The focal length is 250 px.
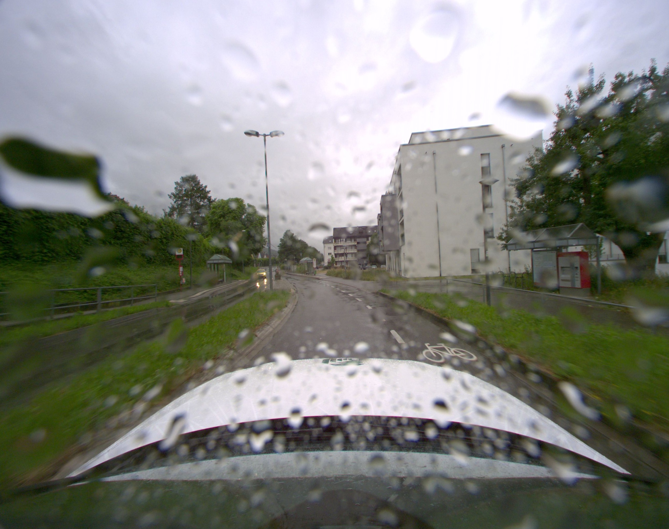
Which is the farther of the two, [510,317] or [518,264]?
[518,264]

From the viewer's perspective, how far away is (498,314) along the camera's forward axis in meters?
5.52

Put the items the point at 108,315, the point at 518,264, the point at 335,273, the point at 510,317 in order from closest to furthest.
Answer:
the point at 510,317, the point at 108,315, the point at 518,264, the point at 335,273

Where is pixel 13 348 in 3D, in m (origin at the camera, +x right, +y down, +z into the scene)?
(-7.11, 1.85, 5.47)

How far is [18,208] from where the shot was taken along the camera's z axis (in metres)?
9.80

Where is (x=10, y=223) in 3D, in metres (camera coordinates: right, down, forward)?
(-12.76, -1.50, 9.72)

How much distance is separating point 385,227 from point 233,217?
3239 cm

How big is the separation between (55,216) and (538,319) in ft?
60.9

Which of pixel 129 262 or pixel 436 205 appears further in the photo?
pixel 436 205

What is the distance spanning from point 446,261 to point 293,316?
2018cm

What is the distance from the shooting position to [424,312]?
292 inches

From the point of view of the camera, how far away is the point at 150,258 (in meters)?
19.2

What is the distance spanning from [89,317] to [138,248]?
12.1m

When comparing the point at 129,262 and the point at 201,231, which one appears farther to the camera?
the point at 201,231

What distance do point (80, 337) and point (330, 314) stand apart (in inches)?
274

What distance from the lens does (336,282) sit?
24270 mm

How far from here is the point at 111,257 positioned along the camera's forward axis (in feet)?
50.3

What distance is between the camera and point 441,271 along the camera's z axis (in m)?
24.8

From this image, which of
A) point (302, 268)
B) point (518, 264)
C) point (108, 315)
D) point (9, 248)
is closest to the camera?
point (108, 315)

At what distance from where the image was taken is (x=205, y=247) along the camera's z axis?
102 feet

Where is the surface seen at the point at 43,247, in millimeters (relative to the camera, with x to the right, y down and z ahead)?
(-13214, -707, 11186)

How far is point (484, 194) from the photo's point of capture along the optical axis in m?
8.32

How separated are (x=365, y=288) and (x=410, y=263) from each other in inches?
402
